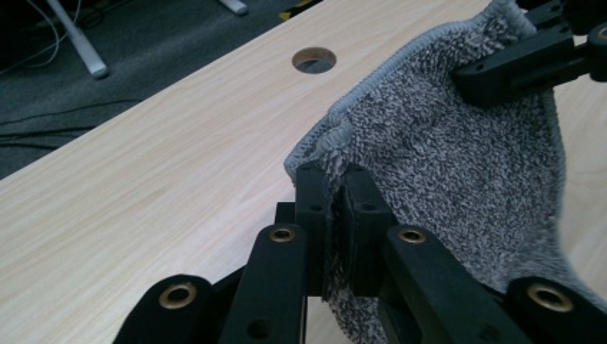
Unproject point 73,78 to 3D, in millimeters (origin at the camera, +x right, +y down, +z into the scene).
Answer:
(-1036, -424, 1388)

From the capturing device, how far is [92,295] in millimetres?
212

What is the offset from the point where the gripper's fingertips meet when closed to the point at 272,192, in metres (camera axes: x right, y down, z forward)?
(-0.035, 0.009, 0.140)

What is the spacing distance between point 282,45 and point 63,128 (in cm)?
124.0

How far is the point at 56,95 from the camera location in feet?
4.339

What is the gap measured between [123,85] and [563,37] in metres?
1.559

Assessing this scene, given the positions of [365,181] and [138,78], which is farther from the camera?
[138,78]

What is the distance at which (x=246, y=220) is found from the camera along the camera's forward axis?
24.0 cm

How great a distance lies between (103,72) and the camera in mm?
1371

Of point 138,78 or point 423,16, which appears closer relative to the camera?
point 423,16

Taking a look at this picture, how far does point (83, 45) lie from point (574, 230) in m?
1.863

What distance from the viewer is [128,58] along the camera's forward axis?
4.793 feet

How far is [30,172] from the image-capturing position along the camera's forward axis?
0.278 m

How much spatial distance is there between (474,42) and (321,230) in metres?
0.090

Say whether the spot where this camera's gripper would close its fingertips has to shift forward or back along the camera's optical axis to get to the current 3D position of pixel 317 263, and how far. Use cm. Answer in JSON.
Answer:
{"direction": "back", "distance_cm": 3.5}

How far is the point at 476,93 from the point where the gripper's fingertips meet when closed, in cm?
6.7

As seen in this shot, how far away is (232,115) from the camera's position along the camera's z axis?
0.306 metres

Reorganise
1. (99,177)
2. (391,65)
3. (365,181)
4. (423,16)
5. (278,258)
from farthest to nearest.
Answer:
(423,16), (99,177), (391,65), (365,181), (278,258)

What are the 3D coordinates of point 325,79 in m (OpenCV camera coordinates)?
(0.023, -0.099, 0.331)

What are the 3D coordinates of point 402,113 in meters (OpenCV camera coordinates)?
(0.035, -0.021, 0.111)

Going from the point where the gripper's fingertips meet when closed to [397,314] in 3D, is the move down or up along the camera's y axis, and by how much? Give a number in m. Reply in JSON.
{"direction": "down", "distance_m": 0.024}

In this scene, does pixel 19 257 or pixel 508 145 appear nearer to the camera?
pixel 508 145

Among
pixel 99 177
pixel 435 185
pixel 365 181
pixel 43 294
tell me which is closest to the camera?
pixel 365 181

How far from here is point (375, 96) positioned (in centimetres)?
10.6

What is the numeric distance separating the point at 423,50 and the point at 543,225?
0.131 metres

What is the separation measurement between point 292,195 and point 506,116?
0.156 metres

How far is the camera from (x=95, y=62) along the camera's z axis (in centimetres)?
138.6
